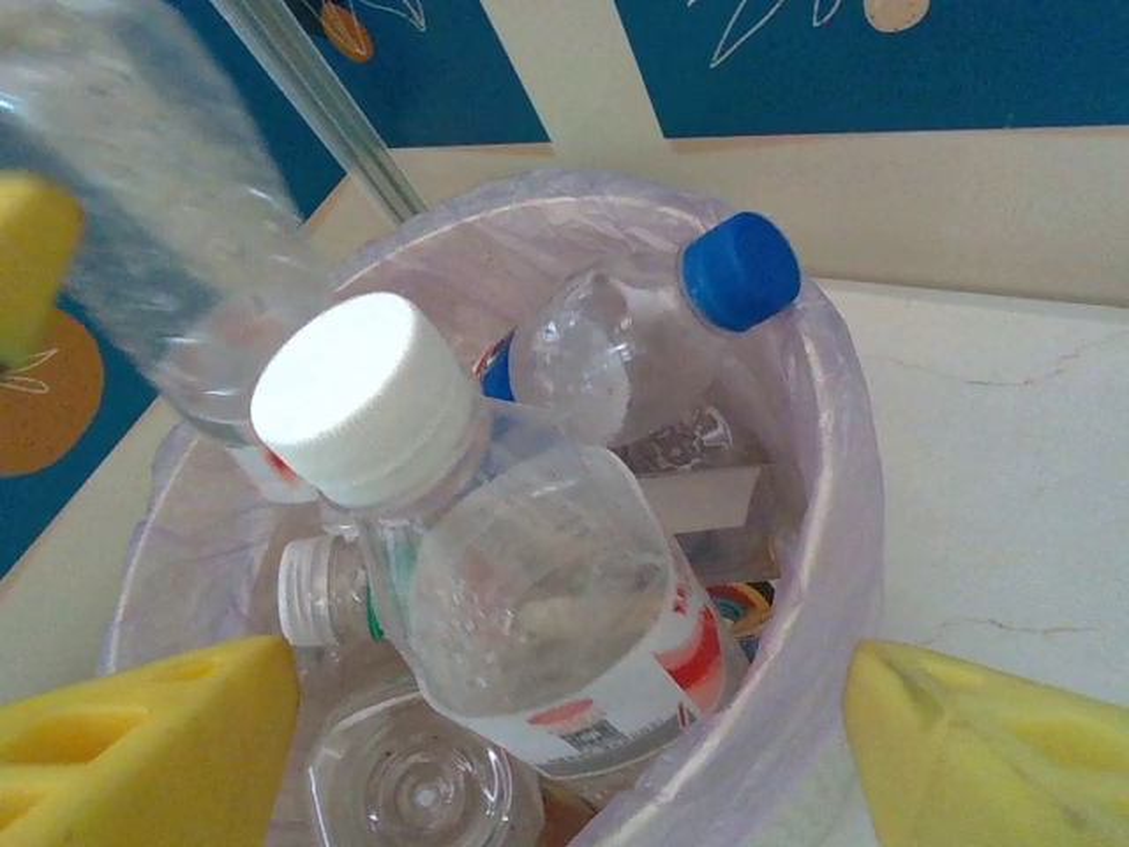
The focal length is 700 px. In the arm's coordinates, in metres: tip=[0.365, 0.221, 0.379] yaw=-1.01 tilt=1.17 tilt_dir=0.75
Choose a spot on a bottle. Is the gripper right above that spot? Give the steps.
Bottle: pixel (621, 352)
Where the gripper would land: (708, 779)
Error right in the picture ≈ -0.011 m
Error up in the picture ≈ 0.120 m
Picture right, in the arm's axes = (cos(yaw), sin(yaw)) = (cos(-1.01), sin(-1.01)) = (0.532, -0.847)
Picture up, in the arm's axes = (-sin(yaw), cos(yaw)) = (0.847, 0.532)
Move = error right × picture right + error up × picture up = -0.011 × (0.532, -0.847) + 0.120 × (0.847, 0.532) = (0.096, 0.073) m
Goal = tip + move = (0.365, 0.221) + (0.096, 0.073) = (0.461, 0.294) m
Length of the move = √(0.096² + 0.073²) = 0.121 m
Lined up (within 0.02 m)? 0.121 ≥ 0.02, so no
